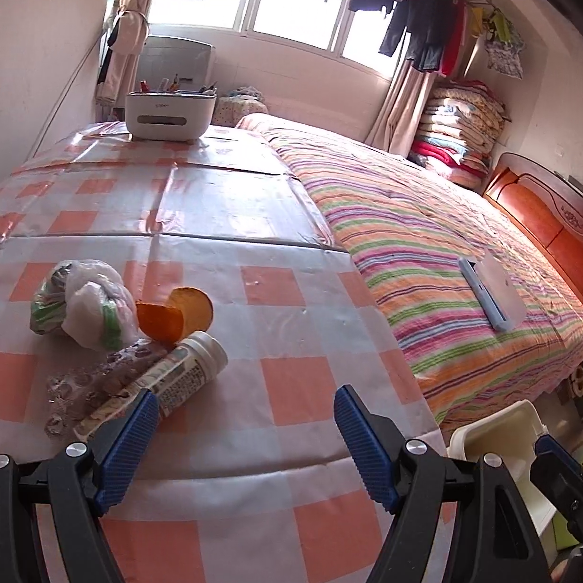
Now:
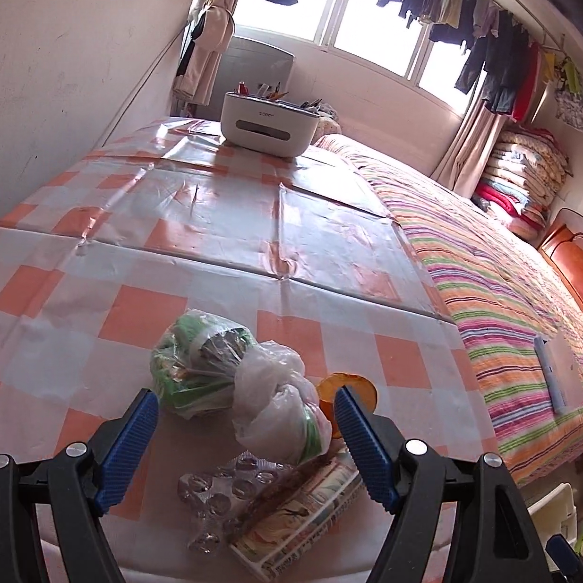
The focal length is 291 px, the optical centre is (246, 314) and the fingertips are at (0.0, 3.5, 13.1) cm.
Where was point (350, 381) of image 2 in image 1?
[184, 293]
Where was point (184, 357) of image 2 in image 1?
[46, 288]
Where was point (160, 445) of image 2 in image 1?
[42, 362]
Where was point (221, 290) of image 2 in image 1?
[100, 252]
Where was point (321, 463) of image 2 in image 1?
[153, 360]
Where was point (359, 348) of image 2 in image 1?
[222, 278]
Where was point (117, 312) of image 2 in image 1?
[23, 281]
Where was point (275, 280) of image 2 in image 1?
[148, 238]
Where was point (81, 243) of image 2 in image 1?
[1, 241]
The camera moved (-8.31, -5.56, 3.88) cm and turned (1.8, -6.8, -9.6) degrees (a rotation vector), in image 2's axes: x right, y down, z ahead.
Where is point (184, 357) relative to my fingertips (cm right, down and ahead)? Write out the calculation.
Same point in image 1: (46, 288)
Lens distortion: too large to triangulate
Estimated depth ≈ 14.2 cm
Right of the camera = (x - centre x) × depth / focal length = (184 - 246) × 14.2 / 291 = -3.0 cm
Down from the camera = (y - centre y) × depth / focal length = (357 - 314) × 14.2 / 291 = 2.1 cm
Offset = (right, down, depth) - fingertips = (-3.0, 2.1, 14.2) - (0.0, 3.5, 13.1) = (-3.0, -1.4, 1.1) cm
Would the fingertips close on that exact spot? maybe
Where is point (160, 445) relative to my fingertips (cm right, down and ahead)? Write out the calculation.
Same point in image 1: (42, 362)
Lens distortion: too large to triangulate
Estimated depth ≈ 14.8 cm
Right of the camera ≈ -4.8 cm
Down from the camera ≈ 7.5 cm
Offset = (right, down, depth) - fingertips = (-4.8, 7.5, 14.8) - (0.0, 3.5, 13.1) = (-4.8, 4.0, 1.7) cm
Would the fingertips close on that exact spot? no
